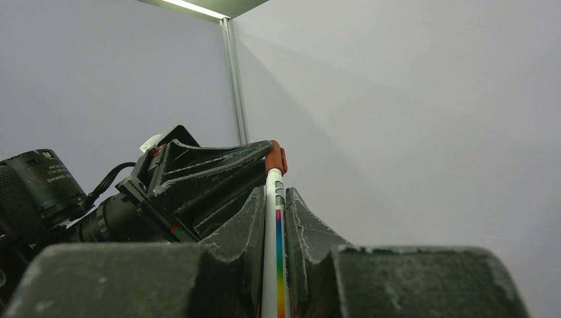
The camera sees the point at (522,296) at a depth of 23.2 in.
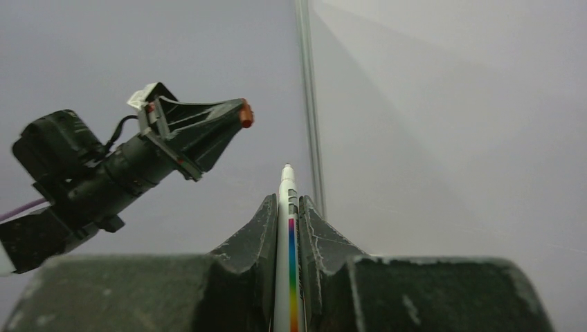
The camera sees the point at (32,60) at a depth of 22.9 in.
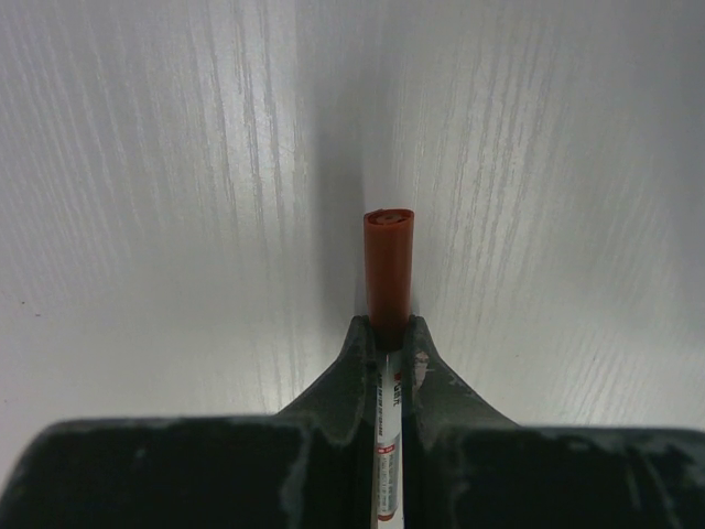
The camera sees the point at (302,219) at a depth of 5.1 in.
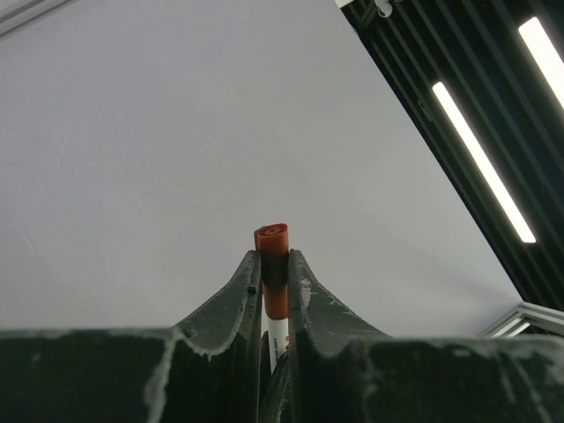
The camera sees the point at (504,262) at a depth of 100.8 in.
